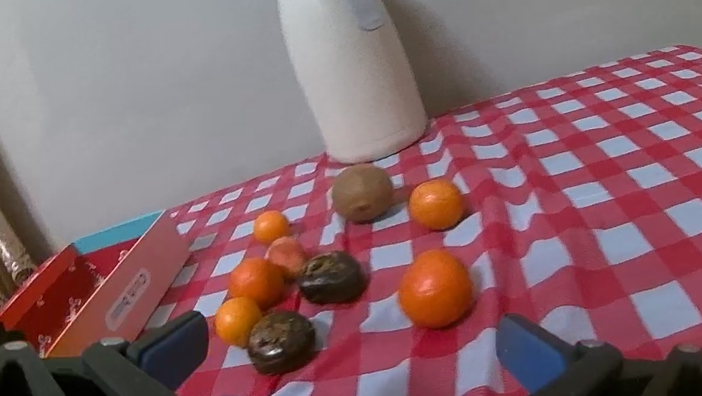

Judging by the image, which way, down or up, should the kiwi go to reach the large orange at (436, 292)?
Down.

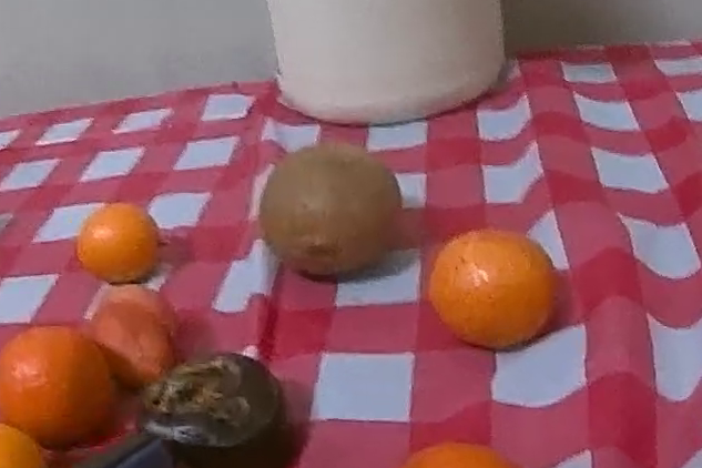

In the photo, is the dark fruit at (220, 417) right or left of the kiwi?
Left.

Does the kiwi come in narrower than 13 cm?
Yes.

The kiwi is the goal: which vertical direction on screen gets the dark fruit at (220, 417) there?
Up.

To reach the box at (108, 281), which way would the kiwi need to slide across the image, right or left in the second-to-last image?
Left.

